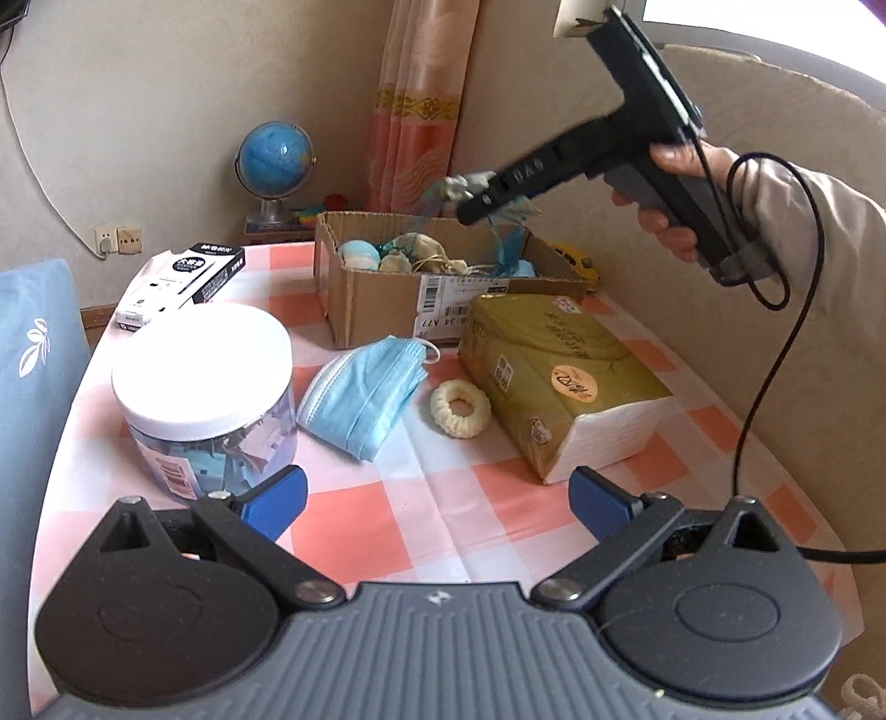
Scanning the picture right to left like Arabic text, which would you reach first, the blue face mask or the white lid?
the blue face mask

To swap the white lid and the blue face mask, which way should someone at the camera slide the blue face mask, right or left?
left

